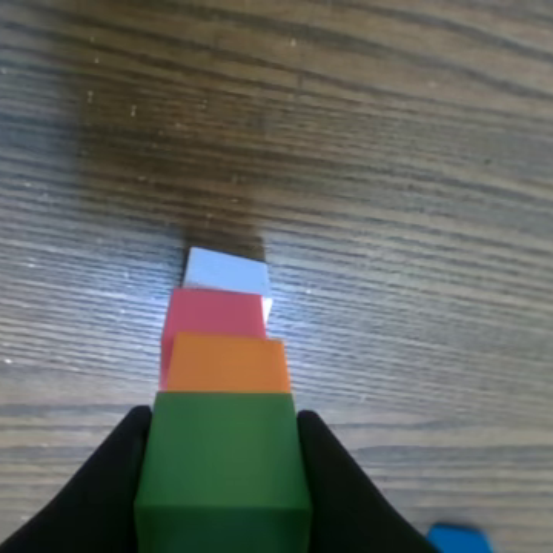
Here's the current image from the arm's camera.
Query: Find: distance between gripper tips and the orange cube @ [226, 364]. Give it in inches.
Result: 0.6
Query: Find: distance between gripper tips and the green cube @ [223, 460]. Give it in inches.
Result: 0.9
